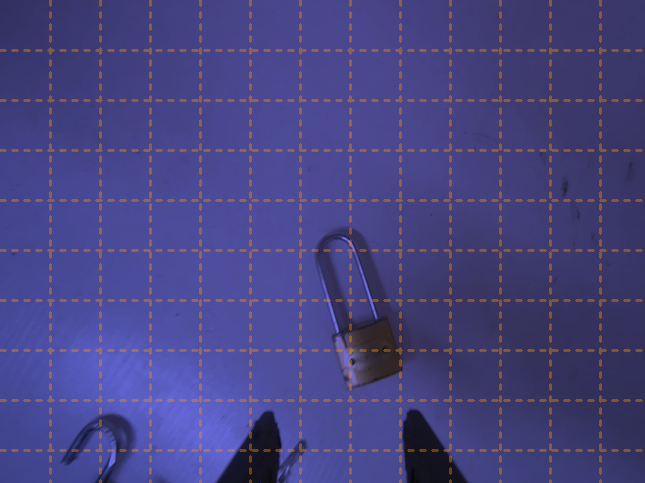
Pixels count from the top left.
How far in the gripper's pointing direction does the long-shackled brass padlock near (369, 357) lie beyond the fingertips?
53 millimetres
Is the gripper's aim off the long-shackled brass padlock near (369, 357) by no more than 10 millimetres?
no
